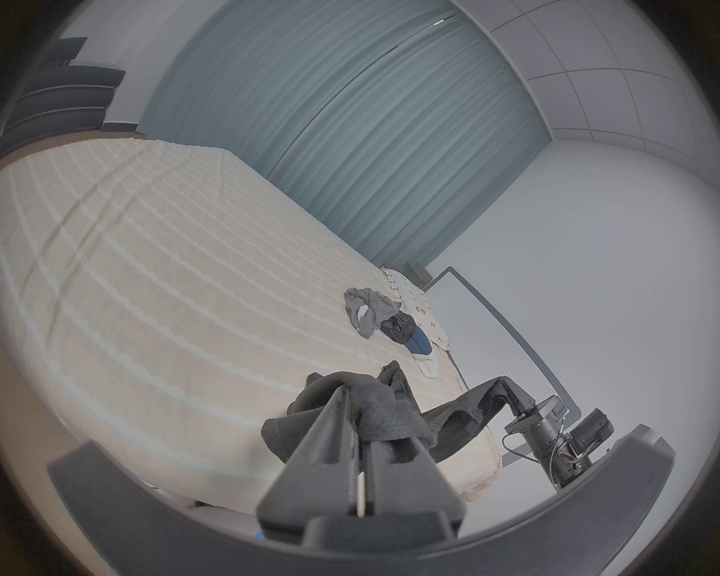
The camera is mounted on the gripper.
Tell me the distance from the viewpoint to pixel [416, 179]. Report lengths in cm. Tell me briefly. 152.8 cm, roughly.
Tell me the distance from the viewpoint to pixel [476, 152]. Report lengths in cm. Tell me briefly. 140.6 cm, roughly.
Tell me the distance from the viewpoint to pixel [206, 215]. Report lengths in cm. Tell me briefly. 45.9 cm, roughly.
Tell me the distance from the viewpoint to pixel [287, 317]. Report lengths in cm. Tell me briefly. 45.2 cm, roughly.
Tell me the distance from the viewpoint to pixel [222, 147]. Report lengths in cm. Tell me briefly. 118.7 cm, roughly.
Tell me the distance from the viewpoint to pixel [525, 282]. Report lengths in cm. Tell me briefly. 104.6 cm, roughly.
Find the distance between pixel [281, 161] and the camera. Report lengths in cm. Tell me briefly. Depth: 133.8 cm.
